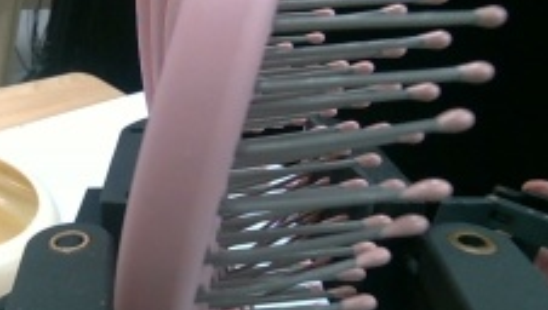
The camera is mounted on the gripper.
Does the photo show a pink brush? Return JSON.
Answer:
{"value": true}
